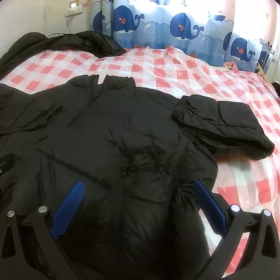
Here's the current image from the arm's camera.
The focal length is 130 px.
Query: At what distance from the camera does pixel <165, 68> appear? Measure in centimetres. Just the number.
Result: 61.8
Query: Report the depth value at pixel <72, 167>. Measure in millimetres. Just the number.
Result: 156
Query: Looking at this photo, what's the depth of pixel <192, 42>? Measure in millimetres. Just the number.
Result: 800
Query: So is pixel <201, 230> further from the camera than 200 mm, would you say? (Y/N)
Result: N.
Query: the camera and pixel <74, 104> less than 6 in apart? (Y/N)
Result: N.
